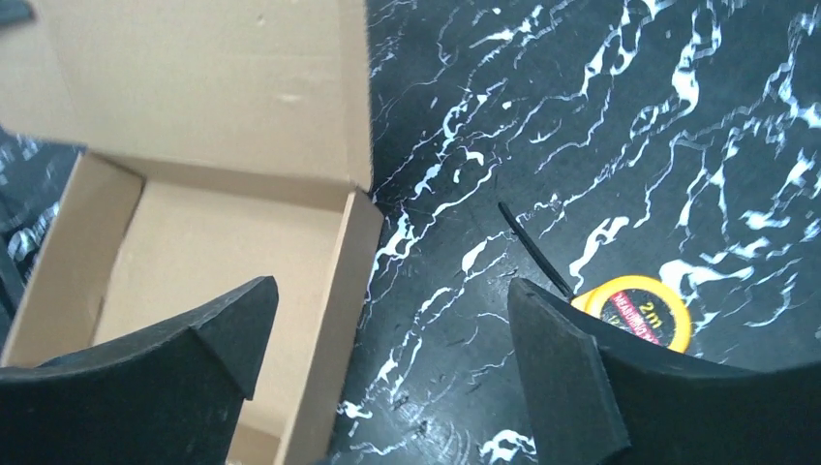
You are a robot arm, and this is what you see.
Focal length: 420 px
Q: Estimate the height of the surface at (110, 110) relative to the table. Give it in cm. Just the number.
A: 9.4
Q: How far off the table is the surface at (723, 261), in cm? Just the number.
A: 0.0
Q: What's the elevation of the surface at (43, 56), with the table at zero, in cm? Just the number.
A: 12.2
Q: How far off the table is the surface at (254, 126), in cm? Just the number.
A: 8.5
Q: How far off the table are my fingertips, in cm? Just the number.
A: 15.7
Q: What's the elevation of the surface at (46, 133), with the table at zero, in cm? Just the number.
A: 9.1
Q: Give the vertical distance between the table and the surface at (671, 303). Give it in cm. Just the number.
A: 2.2
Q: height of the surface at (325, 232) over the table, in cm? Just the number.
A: 0.0
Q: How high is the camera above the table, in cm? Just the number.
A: 29.7
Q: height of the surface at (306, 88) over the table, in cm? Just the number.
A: 10.0
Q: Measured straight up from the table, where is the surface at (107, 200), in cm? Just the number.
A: 4.0
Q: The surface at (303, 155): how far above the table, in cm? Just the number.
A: 7.2
